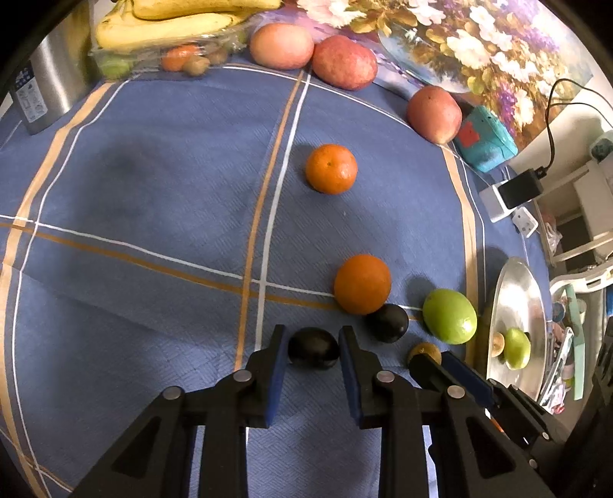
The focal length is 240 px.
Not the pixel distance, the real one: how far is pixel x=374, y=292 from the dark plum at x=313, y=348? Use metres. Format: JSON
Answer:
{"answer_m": 0.046}
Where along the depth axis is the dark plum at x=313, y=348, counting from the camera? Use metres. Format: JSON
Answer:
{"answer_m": 0.116}
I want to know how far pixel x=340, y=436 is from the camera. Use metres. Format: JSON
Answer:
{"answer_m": 0.126}
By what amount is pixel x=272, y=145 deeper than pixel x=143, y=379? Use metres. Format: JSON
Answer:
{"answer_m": 0.064}
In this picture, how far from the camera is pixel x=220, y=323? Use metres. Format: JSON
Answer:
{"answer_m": 0.122}
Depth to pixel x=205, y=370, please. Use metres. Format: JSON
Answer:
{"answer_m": 0.113}
